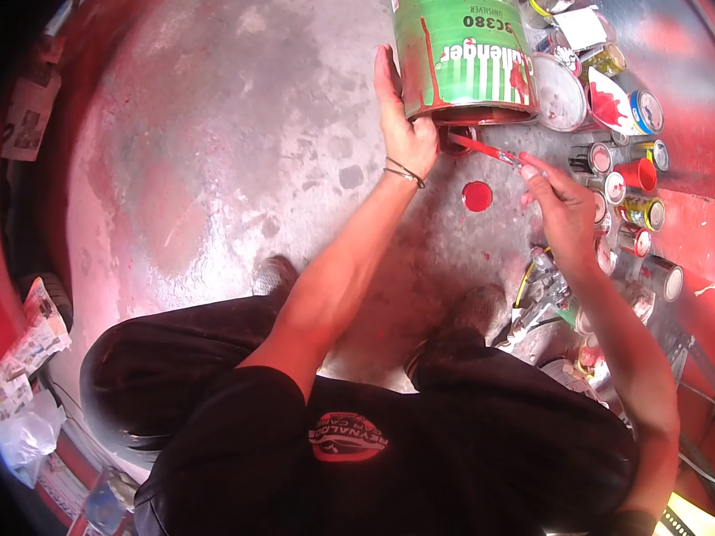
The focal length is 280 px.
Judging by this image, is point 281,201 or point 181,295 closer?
point 281,201

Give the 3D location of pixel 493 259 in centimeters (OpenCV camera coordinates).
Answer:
(27.3, -1.8, 50.9)

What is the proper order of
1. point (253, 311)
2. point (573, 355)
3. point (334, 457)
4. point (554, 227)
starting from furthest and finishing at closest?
point (573, 355) → point (253, 311) → point (554, 227) → point (334, 457)

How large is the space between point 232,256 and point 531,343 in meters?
0.74

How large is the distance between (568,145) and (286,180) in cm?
60.3

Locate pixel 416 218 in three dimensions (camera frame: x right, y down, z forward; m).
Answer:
(0.109, -0.094, 0.508)

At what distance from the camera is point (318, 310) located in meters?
0.30

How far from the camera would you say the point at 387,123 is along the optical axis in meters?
0.30

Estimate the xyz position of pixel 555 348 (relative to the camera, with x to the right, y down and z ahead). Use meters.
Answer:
(0.514, 0.210, 0.563)

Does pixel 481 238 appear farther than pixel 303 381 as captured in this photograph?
Yes

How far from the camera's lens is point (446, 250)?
1.701ft

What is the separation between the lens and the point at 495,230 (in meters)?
0.49

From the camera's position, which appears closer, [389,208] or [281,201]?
[389,208]

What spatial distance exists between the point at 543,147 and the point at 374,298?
0.48 m

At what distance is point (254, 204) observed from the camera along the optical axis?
53.9cm

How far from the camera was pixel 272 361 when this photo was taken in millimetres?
247

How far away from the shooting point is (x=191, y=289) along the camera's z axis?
24.44 inches

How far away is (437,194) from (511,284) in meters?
0.25

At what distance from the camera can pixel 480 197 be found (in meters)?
0.47

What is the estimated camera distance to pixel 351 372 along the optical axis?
2.057 feet

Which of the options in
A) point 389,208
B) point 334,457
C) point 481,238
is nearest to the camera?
point 334,457

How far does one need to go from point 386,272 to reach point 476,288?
0.19m

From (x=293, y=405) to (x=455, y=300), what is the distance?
1.366 ft
